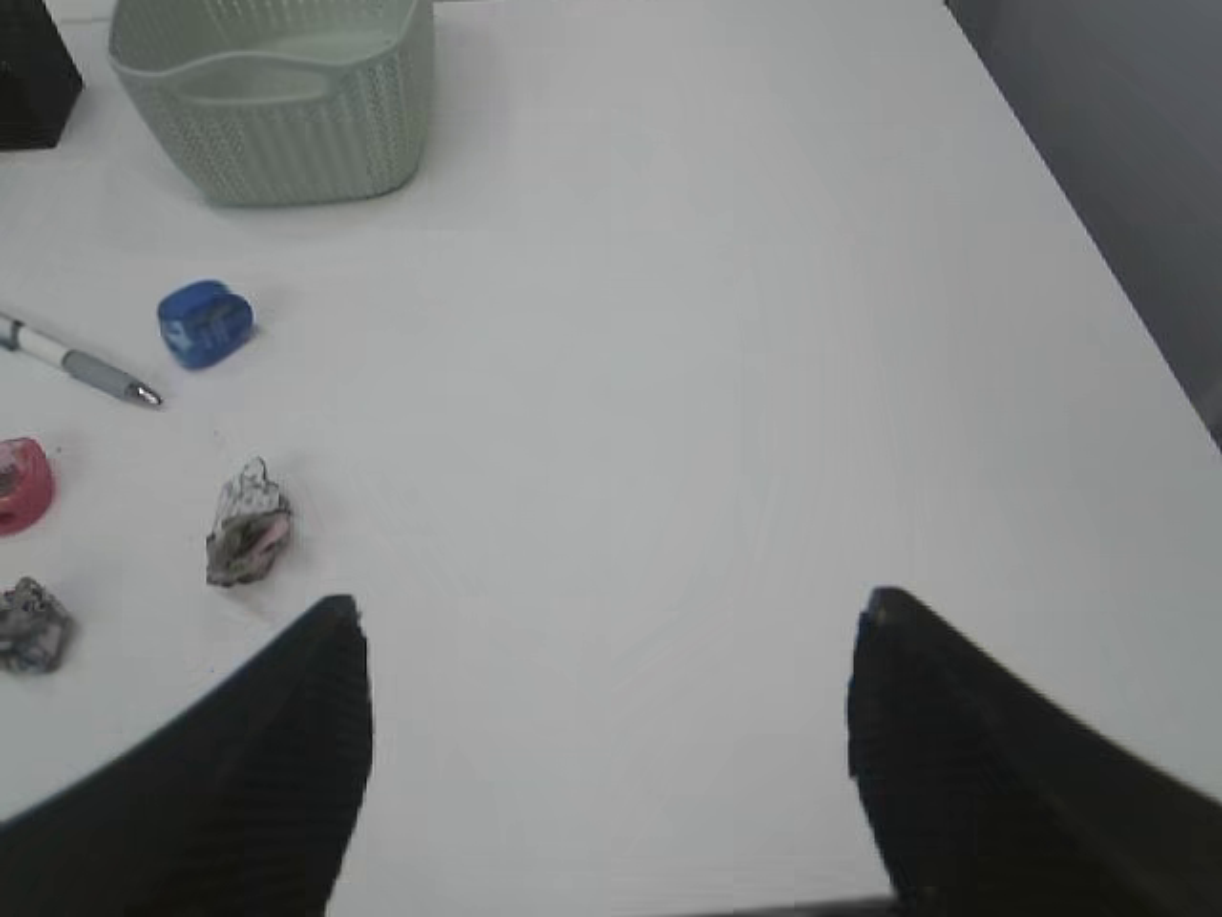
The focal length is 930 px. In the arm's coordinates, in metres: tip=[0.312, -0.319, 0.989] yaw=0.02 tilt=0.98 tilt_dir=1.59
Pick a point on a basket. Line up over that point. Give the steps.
Basket: at (277, 79)
Spot straight below the gripper: (595, 861)
Offset right in the image ≈ -0.148 m
Offset up in the image ≈ 0.338 m
Image right, in the arm's axes = (cos(yaw), sin(yaw)) = (cos(0.02), sin(0.02)) = (1.000, 0.020)
Image up, in the arm's axes = (-sin(yaw), cos(yaw)) = (-0.020, 1.000)
Move = offset right * image right + offset up * image up = -0.148 * (1.000, 0.020) + 0.338 * (-0.020, 1.000) = (-0.155, 0.335) m
Goal = tip + move = (0.312, -0.319) + (-0.155, 0.335) = (0.157, 0.016) m
Distance to move = sqrt((-0.155)^2 + 0.335^2) = 0.369 m
Lined up already (within 0.02 m)? 0.369 >= 0.02, so no
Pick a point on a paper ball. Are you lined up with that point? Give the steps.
Paper ball: at (251, 522)
Spot straight below the gripper: (595, 861)
Offset right in the image ≈ -0.132 m
Offset up in the image ≈ 0.121 m
Image right, in the arm's axes = (cos(yaw), sin(yaw)) = (cos(0.02), sin(0.02)) = (1.000, 0.020)
Image up, in the arm's axes = (-sin(yaw), cos(yaw)) = (-0.020, 1.000)
Move = offset right * image right + offset up * image up = -0.132 * (1.000, 0.020) + 0.121 * (-0.020, 1.000) = (-0.134, 0.118) m
Goal = tip + move = (0.312, -0.319) + (-0.134, 0.118) = (0.178, -0.201) m
Distance to move = sqrt((-0.134)^2 + 0.118^2) = 0.179 m
Lined up (within 0.02 m)? 0.179 >= 0.02, so no
